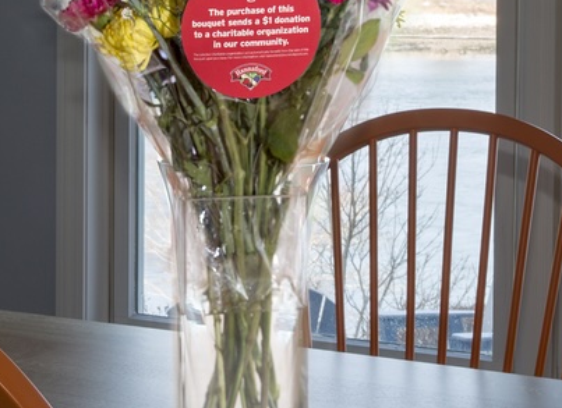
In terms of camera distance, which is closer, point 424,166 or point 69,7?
point 69,7

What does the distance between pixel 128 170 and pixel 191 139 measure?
76.3 inches

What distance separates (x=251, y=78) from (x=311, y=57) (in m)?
0.06

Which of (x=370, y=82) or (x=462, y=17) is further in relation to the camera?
(x=462, y=17)

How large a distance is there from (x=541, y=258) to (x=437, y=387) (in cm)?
117

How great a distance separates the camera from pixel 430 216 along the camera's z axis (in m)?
2.79

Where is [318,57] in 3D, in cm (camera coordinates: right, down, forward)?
(3, -13, 110)

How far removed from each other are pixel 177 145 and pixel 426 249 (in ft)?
5.72

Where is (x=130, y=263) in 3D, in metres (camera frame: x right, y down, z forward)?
(-0.35, 0.14, 3.06)

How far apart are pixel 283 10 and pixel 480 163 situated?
5.54 feet

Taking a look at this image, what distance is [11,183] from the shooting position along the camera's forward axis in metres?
3.08

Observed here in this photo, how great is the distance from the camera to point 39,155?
3034mm

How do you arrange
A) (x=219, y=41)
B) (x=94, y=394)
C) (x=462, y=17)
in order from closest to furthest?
(x=219, y=41), (x=94, y=394), (x=462, y=17)

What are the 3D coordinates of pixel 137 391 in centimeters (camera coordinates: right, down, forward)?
(-16, 21, 149)

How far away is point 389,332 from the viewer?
284 centimetres

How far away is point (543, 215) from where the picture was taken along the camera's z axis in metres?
2.60

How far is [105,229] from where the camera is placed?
3061 millimetres

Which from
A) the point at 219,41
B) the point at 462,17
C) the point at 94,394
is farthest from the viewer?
the point at 462,17

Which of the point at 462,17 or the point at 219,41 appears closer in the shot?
the point at 219,41

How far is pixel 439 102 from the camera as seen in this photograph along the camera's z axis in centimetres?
274

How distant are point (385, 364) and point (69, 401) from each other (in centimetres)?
40

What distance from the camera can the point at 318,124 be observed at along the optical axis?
112 cm

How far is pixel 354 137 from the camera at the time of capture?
1893 mm
